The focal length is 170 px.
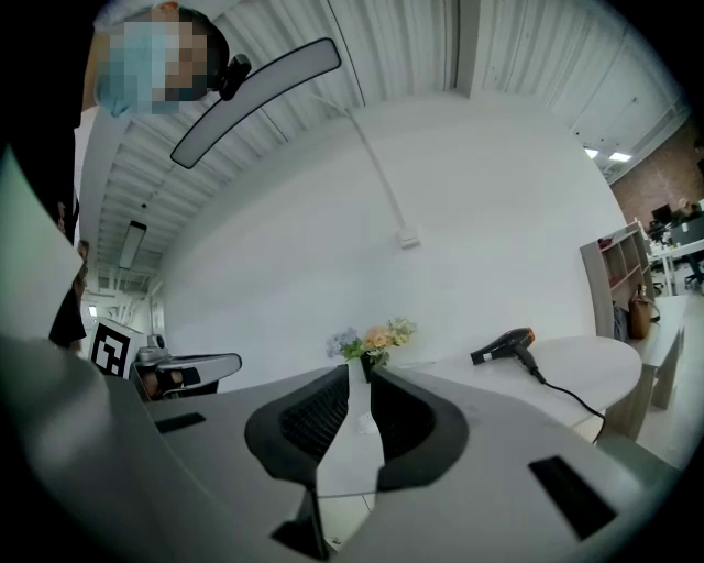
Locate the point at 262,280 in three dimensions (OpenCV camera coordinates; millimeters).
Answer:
(-581, -10, 971)

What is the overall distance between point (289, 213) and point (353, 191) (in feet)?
1.41

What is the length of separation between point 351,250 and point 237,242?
93.3 centimetres

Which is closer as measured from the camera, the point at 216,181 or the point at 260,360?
the point at 260,360

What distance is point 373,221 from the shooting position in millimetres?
815

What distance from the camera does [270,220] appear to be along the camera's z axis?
1021 mm

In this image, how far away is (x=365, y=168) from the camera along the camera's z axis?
870 millimetres

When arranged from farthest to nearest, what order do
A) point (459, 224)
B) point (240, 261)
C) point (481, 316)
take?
1. point (240, 261)
2. point (459, 224)
3. point (481, 316)

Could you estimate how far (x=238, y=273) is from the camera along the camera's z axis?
1048 mm

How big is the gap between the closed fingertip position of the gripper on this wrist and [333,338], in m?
0.52

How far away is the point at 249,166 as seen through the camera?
123.2cm

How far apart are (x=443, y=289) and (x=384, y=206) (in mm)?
508

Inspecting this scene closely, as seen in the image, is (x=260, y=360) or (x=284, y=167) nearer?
(x=260, y=360)

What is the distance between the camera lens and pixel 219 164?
109.7 centimetres

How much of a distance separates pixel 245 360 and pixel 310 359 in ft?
1.76

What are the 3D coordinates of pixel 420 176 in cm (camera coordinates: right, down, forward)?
(35.9, -57.3, 76.8)

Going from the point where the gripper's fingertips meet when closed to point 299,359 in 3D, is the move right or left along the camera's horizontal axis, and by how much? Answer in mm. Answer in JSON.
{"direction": "left", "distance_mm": 291}

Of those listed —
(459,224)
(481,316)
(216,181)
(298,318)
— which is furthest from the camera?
(216,181)

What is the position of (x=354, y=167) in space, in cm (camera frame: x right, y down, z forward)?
(0.4, -70.2, 89.1)

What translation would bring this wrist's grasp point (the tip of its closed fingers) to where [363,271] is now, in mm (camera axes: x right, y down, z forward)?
(53, -109, 692)

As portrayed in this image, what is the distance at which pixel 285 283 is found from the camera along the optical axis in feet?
3.01

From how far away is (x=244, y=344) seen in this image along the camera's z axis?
0.96 metres

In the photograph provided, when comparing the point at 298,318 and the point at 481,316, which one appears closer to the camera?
the point at 481,316

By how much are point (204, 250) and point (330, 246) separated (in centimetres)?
137.2

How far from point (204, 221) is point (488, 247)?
2.37m

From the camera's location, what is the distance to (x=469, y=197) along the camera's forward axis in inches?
26.83

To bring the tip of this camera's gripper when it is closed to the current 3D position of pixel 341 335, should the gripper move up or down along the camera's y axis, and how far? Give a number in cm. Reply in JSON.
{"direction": "down", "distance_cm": 16.0}
